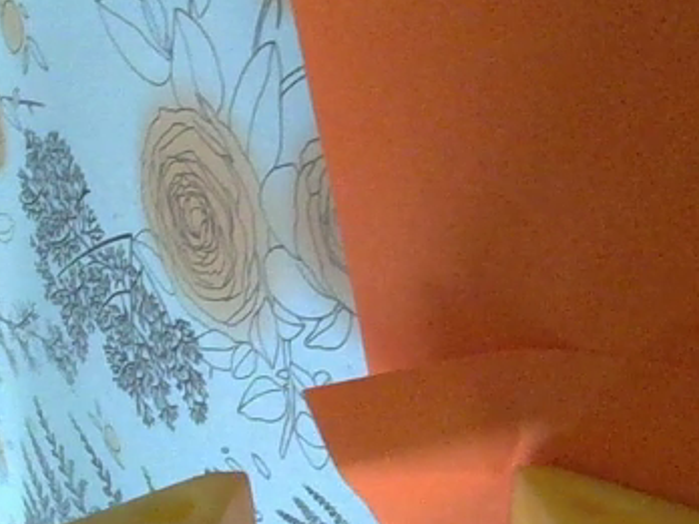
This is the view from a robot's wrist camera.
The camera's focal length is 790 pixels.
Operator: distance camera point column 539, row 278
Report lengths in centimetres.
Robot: 8.4 cm
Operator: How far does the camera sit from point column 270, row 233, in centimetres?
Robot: 12.1 cm
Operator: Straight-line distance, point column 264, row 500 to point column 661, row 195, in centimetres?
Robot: 10.3 cm
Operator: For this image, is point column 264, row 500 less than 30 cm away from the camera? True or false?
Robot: True
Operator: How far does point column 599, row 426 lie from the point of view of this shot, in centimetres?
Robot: 8.2 cm
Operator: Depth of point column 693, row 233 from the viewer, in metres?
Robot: 0.069 m
